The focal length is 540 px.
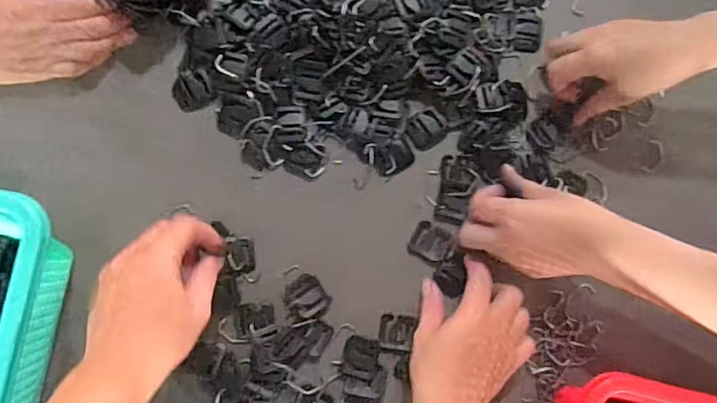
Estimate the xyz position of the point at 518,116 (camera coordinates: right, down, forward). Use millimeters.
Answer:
(148, -79, 506)

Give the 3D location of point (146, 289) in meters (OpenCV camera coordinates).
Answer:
(-0.132, 0.054, 0.339)

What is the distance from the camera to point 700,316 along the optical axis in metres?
0.398

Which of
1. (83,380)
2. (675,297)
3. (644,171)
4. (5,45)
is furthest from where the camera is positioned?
(644,171)

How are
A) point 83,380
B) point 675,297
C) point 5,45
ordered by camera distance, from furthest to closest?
1. point 5,45
2. point 675,297
3. point 83,380

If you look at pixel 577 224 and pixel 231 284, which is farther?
pixel 231 284

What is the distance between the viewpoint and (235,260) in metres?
0.470

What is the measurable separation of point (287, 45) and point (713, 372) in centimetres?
48.3

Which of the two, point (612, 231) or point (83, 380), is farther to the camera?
point (612, 231)

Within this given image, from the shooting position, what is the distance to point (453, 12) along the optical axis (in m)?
0.506

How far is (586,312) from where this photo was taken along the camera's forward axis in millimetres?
494

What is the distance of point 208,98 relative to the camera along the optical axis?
0.492 metres

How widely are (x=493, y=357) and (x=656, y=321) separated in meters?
0.175

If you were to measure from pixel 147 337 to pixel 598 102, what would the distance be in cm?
40.5

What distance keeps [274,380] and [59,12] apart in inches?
14.14

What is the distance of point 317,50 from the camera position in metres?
0.482

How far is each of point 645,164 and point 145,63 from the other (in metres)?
0.473

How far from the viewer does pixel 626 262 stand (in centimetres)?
40.5

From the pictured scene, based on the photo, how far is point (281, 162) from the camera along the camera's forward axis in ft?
1.617

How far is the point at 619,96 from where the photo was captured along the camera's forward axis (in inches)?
18.25

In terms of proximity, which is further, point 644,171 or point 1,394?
point 644,171

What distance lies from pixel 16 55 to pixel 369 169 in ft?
1.033

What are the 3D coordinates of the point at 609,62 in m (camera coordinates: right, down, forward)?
(0.212, -0.117, 0.459)
